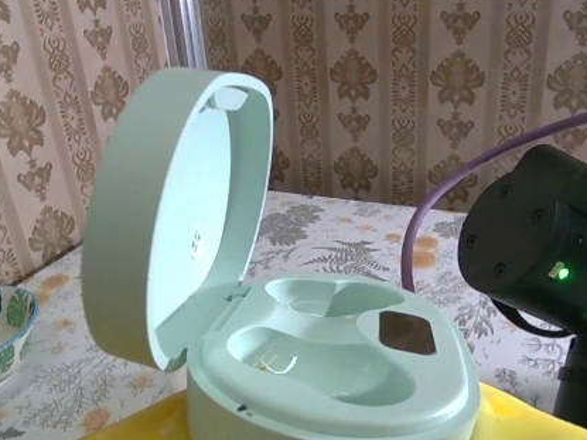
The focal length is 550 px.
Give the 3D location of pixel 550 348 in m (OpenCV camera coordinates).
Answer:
(0.216, 0.108, 0.448)

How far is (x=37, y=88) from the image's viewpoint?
630mm

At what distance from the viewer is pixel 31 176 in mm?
638

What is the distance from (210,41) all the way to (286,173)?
0.23 m

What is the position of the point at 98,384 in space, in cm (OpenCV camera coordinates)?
(-15.8, 13.4, 45.7)

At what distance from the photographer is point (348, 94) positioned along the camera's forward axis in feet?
2.50

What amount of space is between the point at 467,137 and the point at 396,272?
0.797ft

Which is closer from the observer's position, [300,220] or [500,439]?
[500,439]

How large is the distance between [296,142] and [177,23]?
0.24 m

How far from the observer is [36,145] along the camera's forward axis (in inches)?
25.15

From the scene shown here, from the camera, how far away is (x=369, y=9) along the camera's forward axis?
70.0 centimetres

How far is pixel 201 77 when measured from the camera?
8.3 cm

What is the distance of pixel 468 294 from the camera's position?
0.53 meters

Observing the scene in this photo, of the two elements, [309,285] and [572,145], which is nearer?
[309,285]

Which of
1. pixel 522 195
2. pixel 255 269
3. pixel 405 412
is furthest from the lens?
pixel 255 269

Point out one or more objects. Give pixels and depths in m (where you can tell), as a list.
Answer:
- case lid (174,217)
- mint-green charging case (323,408): 0.061 m

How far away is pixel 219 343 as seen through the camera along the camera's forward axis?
0.07 metres

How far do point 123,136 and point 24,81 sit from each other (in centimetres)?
62.1
